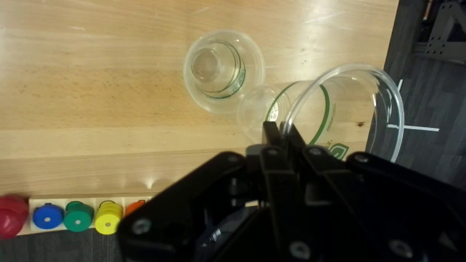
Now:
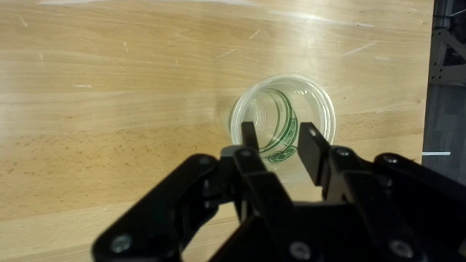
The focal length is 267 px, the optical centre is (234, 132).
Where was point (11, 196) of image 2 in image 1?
[22, 111]
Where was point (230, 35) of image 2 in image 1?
out of view
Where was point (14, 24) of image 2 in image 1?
out of view
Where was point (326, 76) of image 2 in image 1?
[289, 40]
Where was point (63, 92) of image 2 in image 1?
[62, 32]
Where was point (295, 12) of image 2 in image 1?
out of view
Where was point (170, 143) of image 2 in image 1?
[149, 84]
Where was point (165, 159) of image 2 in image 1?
[144, 96]
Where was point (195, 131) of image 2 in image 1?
[170, 76]
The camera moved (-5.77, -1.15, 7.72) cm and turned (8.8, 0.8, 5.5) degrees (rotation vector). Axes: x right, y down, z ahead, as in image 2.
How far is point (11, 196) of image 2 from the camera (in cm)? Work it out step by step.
Match in image 1: (22, 111)
Lens distortion: small
Without the rotation = (22, 111) rotated by (-8.8, -0.8, -5.5) degrees = (16, 173)
Disparity in y = 173 - 196 = -23 px
Pixels from centre = 173 - 132 = 41 px
Depth = (focal length * move down - pixels from centre * move ahead) / disparity = (267 * (-1.15) - 41 * 7.72) / (-23) = (-307.05 - 316.52) / (-23) = -623.57 / (-23) = 27.1 cm
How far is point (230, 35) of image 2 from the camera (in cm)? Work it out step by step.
Match in image 1: out of view, so can't triangulate
Depth ≈ 32.5 cm
